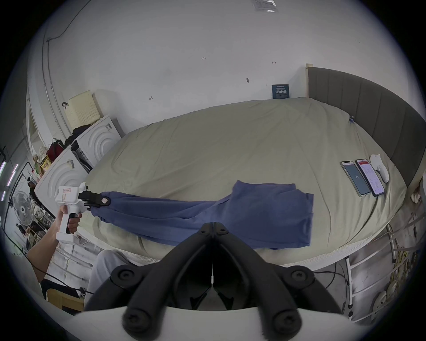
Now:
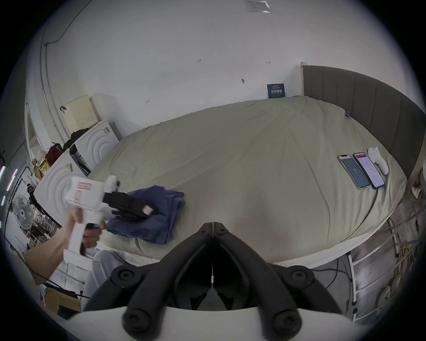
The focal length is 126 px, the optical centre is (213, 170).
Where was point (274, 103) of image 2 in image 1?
[279, 104]
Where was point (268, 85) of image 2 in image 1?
[273, 85]
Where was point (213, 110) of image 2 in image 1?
[217, 109]
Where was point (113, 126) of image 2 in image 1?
[116, 123]
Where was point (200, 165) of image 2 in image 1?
[205, 167]
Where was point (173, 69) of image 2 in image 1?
[177, 66]
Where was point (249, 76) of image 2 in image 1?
[254, 75]
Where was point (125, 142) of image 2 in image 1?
[127, 140]
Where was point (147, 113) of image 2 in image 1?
[150, 110]
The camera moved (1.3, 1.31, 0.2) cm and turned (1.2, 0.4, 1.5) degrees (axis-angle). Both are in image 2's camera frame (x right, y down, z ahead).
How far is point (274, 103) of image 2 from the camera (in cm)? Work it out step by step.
Same point in image 1: (279, 104)
Lens distortion: too large to triangulate
Estimated depth ≈ 74.2 cm
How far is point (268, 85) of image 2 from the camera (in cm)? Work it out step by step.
Same point in image 1: (273, 85)
Lens distortion: too large to triangulate
Estimated depth ≈ 93.7 cm
